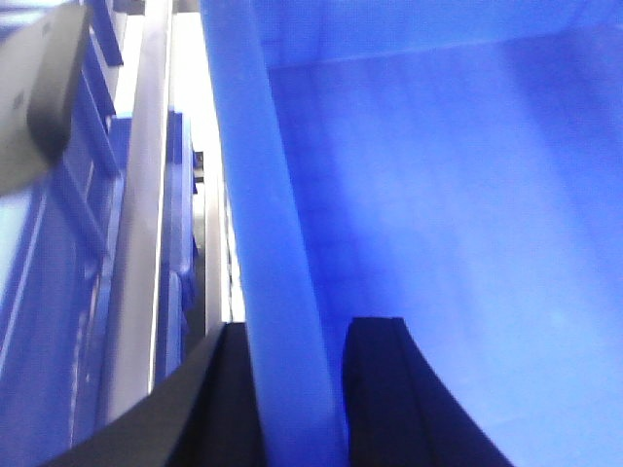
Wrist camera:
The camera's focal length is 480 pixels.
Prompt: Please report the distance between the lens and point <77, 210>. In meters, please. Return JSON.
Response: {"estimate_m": 0.330}

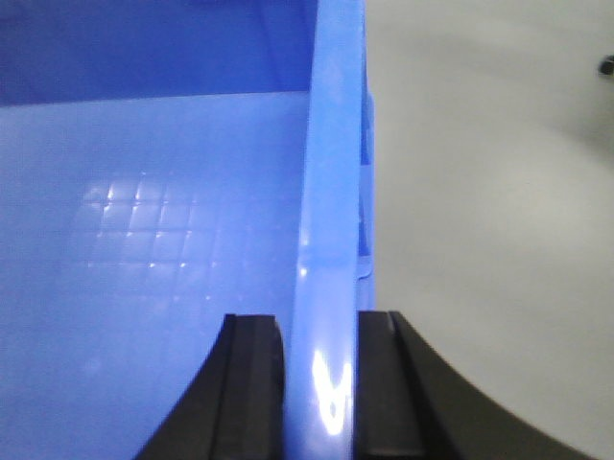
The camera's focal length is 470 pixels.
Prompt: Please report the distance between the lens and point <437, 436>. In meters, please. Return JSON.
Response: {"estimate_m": 0.071}

